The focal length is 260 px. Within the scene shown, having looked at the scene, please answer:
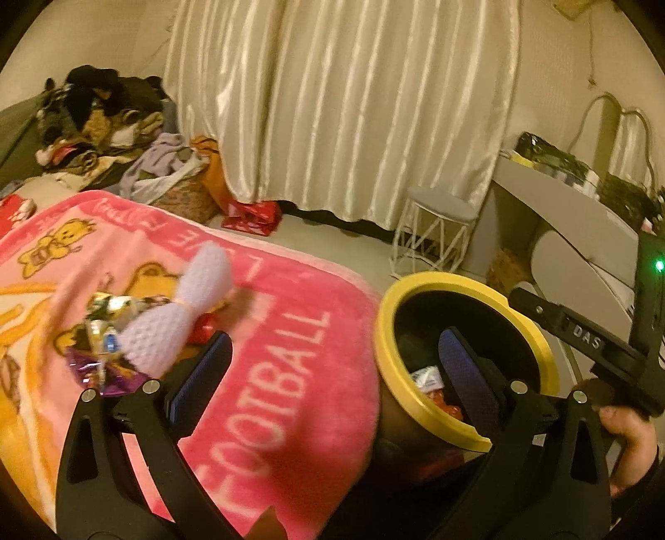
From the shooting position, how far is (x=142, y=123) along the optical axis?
1.098 m

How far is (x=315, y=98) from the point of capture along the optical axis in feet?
3.730

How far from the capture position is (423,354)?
41.5 cm

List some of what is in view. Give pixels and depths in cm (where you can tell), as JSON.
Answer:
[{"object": "pink blanket", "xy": [270, 374], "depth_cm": 21.4}, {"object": "white foam net", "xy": [183, 308]}, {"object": "white wire stool", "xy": [432, 233]}]

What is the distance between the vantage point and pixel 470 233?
1.305 meters

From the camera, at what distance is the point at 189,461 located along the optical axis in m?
0.124

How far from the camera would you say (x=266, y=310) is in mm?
289

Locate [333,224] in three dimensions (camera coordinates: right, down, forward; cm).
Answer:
(0.3, -25.1, 158.6)

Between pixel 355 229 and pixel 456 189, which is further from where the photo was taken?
pixel 355 229

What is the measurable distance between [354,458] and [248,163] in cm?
142.1

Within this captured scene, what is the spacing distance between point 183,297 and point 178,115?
1790 mm

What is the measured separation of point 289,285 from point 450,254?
1.163 m

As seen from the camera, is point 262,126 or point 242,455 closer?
point 242,455

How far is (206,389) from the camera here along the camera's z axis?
7.9cm

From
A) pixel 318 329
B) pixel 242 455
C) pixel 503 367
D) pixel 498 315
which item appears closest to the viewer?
pixel 242 455

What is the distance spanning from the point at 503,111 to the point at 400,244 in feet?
3.151

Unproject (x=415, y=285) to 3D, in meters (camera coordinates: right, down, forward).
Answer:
(0.113, 0.029, 0.336)

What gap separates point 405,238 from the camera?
4.625 feet
